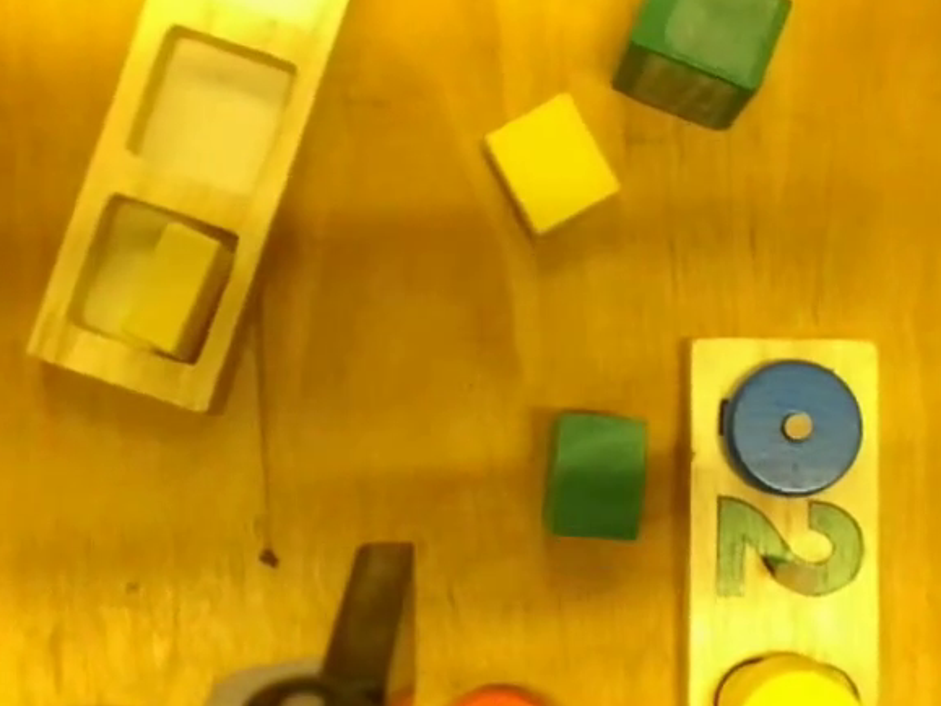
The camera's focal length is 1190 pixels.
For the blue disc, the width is 3.7 centimetres.
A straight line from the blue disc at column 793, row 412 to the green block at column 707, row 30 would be 10.3 centimetres long.
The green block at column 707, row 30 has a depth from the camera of 30.5 centimetres.
